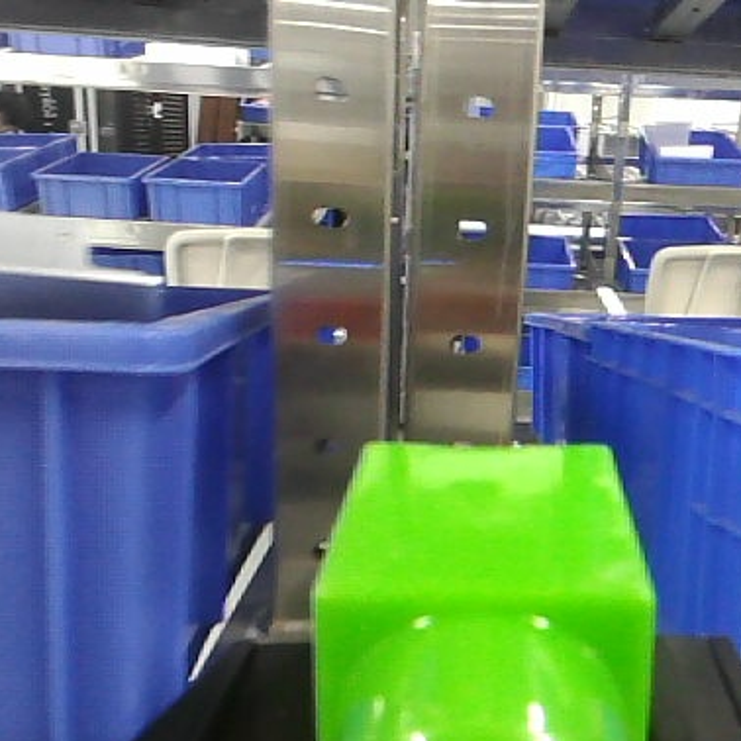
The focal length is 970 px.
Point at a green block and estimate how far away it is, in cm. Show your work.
Location: (481, 540)
Endpoints: (315, 690), (651, 693)
Apparent span = sqrt((651 - 315)^2 + (693 - 690)^2) = 336 px
True span ≈ 3.0 cm
Depth = focal length * true span / apparent span = 970 * 3.0 / 336 = 8.7 cm
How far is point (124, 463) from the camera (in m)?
0.335
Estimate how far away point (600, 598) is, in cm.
8.7
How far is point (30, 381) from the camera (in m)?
0.314
